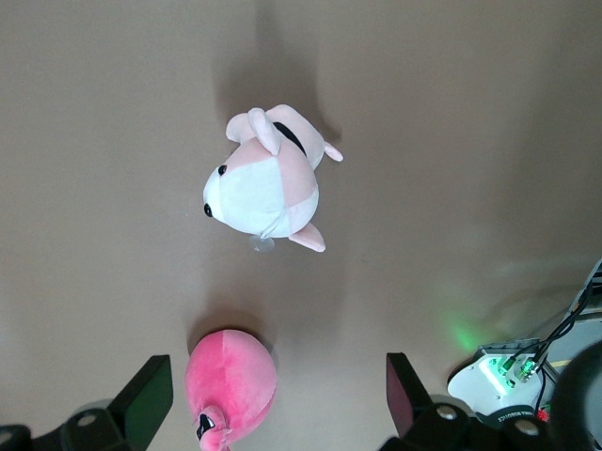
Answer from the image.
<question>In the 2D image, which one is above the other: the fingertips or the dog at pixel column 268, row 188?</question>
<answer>the dog at pixel column 268, row 188</answer>
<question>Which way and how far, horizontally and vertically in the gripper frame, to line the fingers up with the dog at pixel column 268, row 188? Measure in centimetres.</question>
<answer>2.0 left, 7.5 up</answer>
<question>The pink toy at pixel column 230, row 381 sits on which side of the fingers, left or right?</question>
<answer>left</answer>
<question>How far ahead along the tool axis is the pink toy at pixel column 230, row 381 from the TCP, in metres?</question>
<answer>0.360</answer>
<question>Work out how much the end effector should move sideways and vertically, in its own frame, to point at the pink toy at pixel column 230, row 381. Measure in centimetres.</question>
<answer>9.5 left, 21.5 down</answer>
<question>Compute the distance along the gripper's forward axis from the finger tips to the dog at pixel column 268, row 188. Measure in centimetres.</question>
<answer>18.4</answer>
